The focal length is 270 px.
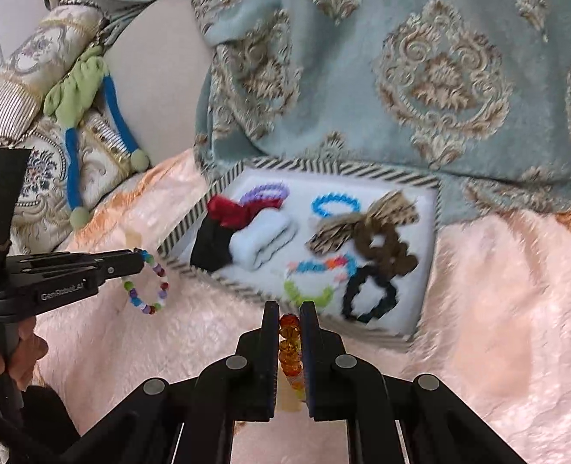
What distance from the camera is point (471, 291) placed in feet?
0.701

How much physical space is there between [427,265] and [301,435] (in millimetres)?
201

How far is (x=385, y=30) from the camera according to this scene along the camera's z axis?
0.295m

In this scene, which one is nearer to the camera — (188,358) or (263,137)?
(188,358)

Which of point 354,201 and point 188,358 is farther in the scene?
point 354,201

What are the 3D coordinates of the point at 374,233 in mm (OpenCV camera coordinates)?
(99, 2, 287)

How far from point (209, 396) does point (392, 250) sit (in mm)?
244

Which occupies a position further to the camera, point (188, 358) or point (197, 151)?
point (197, 151)

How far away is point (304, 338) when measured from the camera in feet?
0.307

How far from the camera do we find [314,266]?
29.5cm

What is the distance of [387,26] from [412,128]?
167mm

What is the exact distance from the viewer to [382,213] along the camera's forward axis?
11.66 inches

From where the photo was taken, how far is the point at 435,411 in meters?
0.051

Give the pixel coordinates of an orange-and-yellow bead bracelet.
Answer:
(290,342)

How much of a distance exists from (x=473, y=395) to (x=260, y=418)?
0.200 m

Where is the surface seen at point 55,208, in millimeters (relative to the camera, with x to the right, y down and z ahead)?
(-632, -74, 530)

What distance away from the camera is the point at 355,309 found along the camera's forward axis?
24.2cm

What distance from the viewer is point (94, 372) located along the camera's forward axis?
23.2cm
